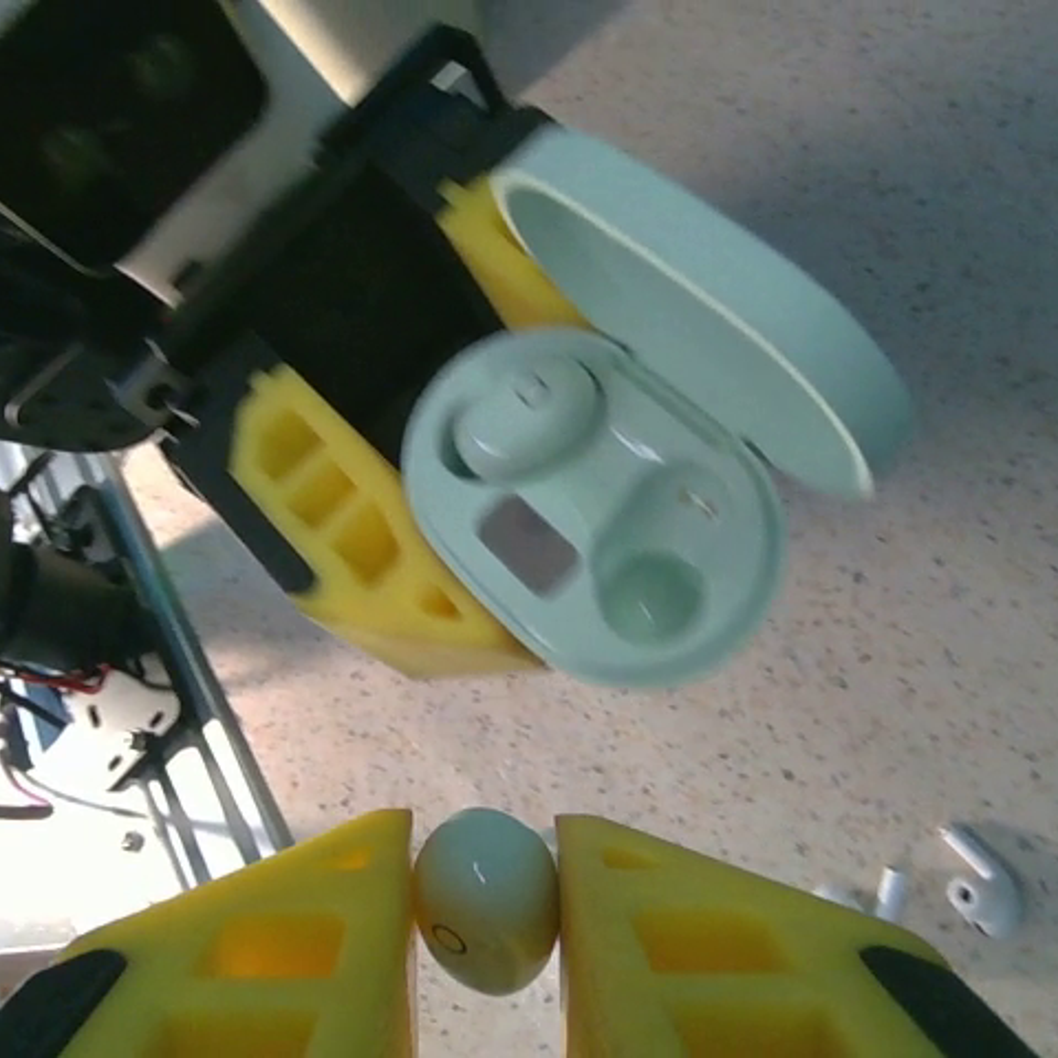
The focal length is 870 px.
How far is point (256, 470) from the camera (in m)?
0.139
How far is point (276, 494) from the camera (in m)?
0.137
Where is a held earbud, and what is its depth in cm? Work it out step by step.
Location: (486, 902)
Endpoints: (487, 810), (487, 992)
Size in the image = 992 - 810 = 182 px
True size ≈ 1.7 cm
Distance from the camera = focal length × true size / size in the image = 870 × 1.7 / 182 = 8.1 cm
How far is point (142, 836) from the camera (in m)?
0.439
